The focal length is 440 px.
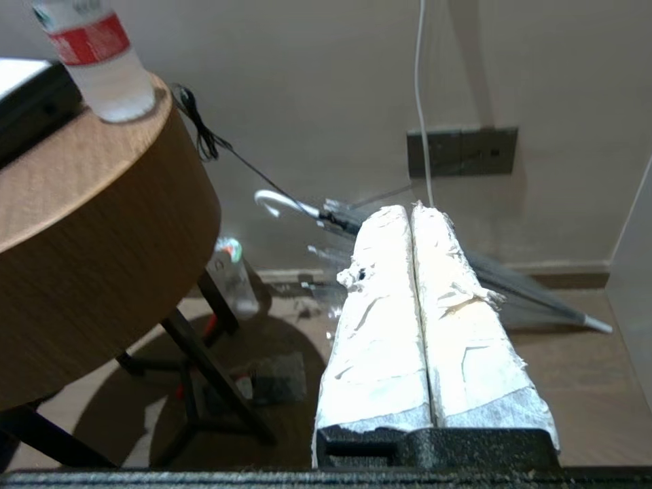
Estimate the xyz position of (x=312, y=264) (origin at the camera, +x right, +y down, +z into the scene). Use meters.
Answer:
(-0.030, 0.045, 0.997)

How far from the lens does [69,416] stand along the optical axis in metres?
0.951

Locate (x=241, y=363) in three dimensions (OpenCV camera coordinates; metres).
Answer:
(-0.179, 0.253, 0.946)

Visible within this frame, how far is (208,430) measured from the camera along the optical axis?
0.837 m

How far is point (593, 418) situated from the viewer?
0.735 meters

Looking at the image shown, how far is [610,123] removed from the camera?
0.639m

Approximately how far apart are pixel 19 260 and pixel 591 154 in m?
0.766

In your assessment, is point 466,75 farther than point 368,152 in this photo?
No

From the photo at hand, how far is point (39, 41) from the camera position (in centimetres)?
68.2

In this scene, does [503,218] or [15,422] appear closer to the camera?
[15,422]

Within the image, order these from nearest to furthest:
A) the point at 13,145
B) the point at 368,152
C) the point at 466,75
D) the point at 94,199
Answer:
the point at 94,199 → the point at 13,145 → the point at 466,75 → the point at 368,152

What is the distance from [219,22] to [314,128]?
0.666 feet

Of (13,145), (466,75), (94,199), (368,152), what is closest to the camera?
(94,199)

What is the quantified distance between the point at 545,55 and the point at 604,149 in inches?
8.19

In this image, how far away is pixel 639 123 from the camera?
24.81 inches

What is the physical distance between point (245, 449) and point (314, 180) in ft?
1.667

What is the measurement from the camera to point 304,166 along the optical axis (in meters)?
0.788

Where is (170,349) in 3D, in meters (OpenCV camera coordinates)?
(-0.349, 0.237, 1.020)

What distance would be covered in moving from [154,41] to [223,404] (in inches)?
25.41

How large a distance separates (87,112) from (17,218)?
0.594ft

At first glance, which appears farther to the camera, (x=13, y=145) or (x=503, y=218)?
(x=503, y=218)

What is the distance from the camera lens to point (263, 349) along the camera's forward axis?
3.159ft

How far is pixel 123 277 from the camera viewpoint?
423mm
